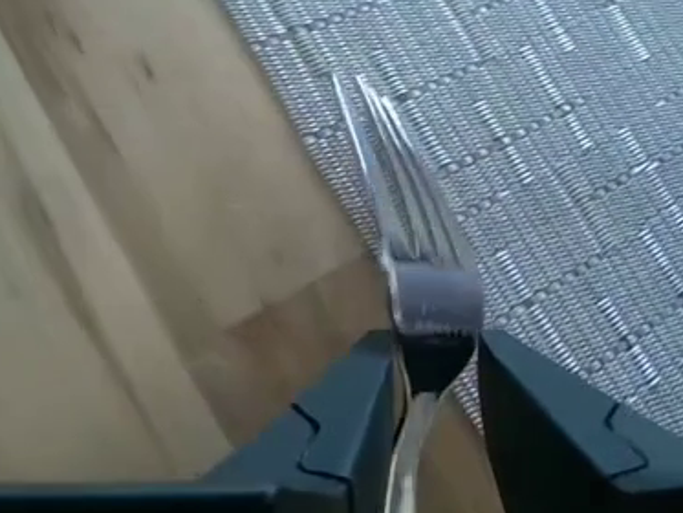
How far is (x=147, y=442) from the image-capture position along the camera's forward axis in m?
0.114

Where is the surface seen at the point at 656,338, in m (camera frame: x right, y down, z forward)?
(0.077, 0.020, 0.138)

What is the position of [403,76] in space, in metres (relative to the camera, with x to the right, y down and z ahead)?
(0.015, -0.044, 0.143)

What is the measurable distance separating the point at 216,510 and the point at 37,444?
3.64 inches

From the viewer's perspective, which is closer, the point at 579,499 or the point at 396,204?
the point at 579,499

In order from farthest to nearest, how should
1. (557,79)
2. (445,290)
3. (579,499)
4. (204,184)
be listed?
(557,79) → (204,184) → (445,290) → (579,499)

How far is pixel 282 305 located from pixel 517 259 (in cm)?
5.6

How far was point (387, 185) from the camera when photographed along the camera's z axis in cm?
12.7

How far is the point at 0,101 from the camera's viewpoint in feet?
0.409

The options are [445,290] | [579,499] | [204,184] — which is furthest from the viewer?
[204,184]

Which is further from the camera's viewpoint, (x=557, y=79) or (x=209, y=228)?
(x=557, y=79)

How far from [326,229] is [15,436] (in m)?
0.070

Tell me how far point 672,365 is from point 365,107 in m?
0.096

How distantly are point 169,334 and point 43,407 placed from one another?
25mm

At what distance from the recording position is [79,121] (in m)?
0.127

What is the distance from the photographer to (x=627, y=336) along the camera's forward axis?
0.449 feet

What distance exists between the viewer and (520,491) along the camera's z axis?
8.0cm

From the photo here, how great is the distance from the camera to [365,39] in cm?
14.3

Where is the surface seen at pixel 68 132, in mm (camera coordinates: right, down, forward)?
(-56, -25, 125)

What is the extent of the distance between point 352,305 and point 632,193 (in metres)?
0.080

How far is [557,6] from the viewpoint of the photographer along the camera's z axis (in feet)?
0.513

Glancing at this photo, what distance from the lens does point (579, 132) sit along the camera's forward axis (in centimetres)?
14.8
